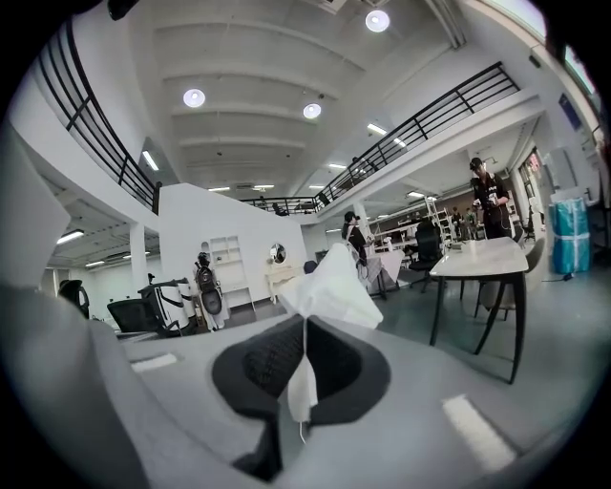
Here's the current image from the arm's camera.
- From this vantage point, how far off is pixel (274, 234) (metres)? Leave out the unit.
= 4.16
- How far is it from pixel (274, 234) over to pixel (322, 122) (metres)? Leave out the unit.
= 5.19
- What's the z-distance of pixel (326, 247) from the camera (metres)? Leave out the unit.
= 8.21
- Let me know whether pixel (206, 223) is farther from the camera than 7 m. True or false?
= False.
